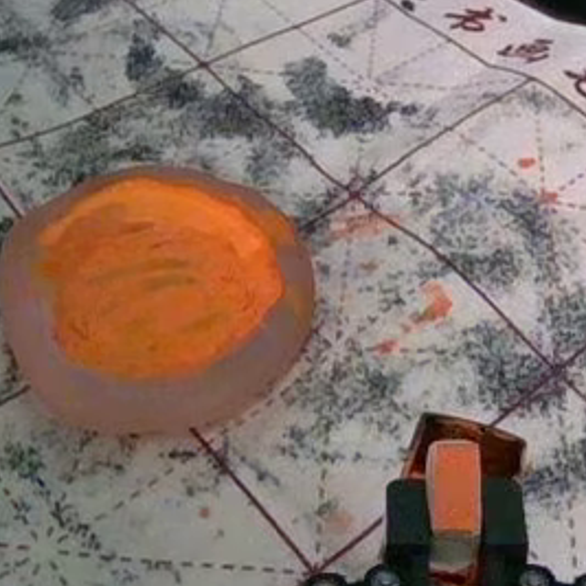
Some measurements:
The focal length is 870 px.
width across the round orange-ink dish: 9 centimetres
